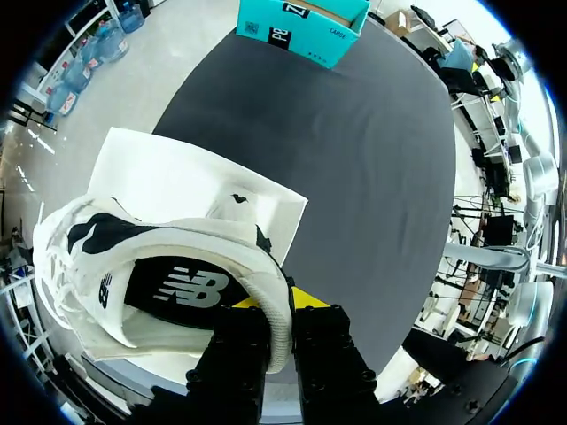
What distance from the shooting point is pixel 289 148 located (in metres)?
0.363

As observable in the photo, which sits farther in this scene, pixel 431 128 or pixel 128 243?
pixel 431 128

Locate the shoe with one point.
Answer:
(167, 275)

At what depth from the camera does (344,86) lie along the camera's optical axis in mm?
388

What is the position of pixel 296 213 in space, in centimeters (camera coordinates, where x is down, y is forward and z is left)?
(-0.4, 24.3, -1.9)

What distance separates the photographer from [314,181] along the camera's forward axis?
379 millimetres

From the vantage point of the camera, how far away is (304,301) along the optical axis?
0.094 meters

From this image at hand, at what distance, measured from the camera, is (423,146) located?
0.467m

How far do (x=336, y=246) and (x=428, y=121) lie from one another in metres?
0.622

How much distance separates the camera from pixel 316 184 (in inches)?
14.98

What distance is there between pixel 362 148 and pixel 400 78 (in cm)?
42.8

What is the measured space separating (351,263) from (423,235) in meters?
0.310

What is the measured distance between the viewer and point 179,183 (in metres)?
0.304

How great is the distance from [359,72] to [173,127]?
1.732 ft

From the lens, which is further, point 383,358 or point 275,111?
point 383,358

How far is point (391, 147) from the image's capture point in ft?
1.404

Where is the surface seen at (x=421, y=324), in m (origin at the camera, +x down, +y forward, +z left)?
(1.394, 1.616, -1.809)
